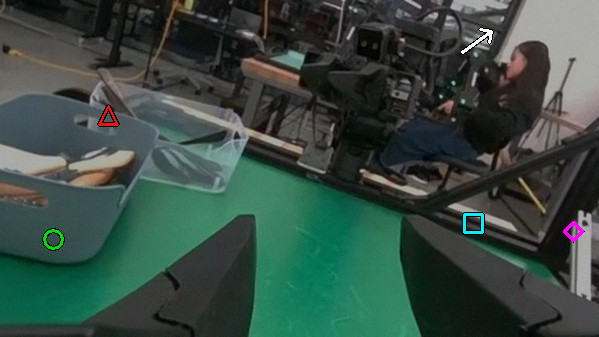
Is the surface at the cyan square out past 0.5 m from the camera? yes
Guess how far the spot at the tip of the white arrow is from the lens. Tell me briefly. The spot at the tip of the white arrow sits about 4.796 m away.
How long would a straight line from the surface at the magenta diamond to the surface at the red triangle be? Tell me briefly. 0.713 m or so.
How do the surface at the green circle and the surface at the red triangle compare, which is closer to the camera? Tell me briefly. The surface at the green circle, I think.
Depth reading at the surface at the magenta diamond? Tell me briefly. Roughly 0.739 m from the viewpoint.
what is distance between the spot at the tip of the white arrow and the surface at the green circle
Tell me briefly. Best guess: 5.205 m.
